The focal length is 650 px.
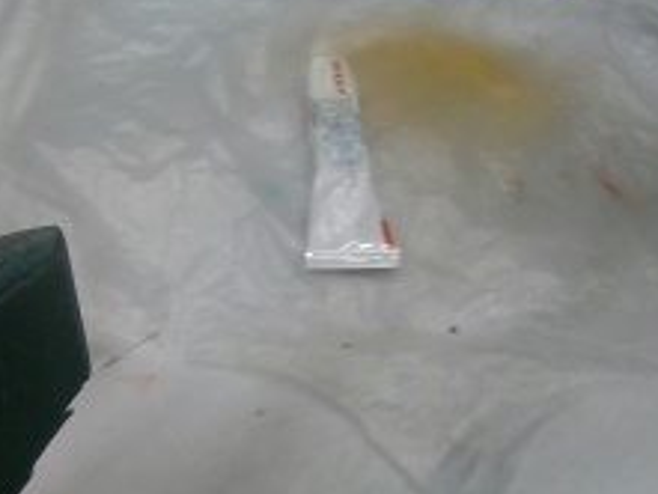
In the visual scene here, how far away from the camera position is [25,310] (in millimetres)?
73

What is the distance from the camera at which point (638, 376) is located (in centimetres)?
21.1

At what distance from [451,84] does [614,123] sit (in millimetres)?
81

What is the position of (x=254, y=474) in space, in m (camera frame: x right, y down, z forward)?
(-0.021, 0.065, 0.182)

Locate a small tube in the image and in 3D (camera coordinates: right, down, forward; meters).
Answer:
(346,168), at (0.008, -0.032, 0.265)

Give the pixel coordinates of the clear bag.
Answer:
(114, 123)

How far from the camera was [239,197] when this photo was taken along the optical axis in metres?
0.251

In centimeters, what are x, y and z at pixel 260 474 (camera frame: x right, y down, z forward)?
(-1.9, 6.5, 18.3)

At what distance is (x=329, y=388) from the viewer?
202 millimetres

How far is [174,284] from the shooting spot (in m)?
0.224

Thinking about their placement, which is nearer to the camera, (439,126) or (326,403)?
(326,403)

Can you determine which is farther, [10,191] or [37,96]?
[37,96]

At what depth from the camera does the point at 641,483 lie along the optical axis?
0.608 ft

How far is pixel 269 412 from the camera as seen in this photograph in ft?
0.642

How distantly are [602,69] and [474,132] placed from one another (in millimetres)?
101

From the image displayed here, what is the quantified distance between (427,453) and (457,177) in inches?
4.93

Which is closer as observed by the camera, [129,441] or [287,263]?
[129,441]

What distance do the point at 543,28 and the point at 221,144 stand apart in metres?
0.208

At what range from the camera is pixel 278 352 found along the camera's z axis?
21.1 centimetres
